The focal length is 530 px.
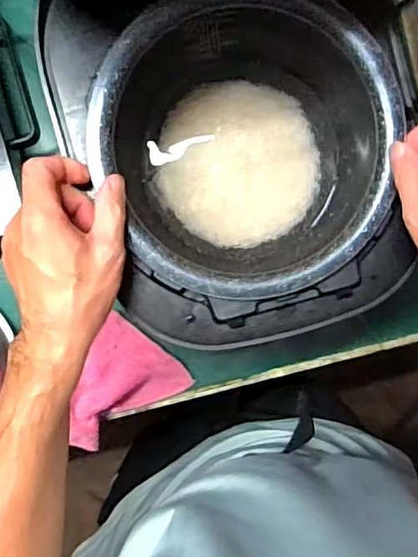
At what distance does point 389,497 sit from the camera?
0.358 metres

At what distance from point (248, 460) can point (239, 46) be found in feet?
1.225

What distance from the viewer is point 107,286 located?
14.49 inches

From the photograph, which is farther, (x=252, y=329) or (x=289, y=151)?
(x=289, y=151)

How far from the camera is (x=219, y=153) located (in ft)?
1.633

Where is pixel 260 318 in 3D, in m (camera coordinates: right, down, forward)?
(0.041, 0.031, 0.416)

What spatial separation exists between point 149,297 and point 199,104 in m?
0.196

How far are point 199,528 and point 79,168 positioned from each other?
27.0 centimetres

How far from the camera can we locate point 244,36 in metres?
0.464

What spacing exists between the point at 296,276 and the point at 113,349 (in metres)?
0.277

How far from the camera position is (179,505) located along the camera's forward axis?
1.342ft

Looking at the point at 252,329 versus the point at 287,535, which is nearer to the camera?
the point at 287,535

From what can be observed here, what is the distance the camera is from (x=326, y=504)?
36.0 cm

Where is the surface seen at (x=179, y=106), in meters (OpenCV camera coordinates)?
(-0.027, -0.159, 0.490)

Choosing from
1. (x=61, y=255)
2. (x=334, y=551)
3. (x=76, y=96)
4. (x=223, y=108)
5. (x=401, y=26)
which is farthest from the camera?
(x=401, y=26)

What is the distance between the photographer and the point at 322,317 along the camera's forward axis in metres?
0.410

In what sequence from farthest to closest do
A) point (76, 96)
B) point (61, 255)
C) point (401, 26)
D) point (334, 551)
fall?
point (401, 26), point (76, 96), point (61, 255), point (334, 551)

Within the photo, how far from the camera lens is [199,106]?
1.619ft

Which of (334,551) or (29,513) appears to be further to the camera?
(29,513)

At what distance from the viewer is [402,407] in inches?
56.64

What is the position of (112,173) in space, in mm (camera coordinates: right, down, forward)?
(-73, -80, 403)

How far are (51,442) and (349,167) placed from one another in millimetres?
339

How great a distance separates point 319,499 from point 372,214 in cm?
21.1
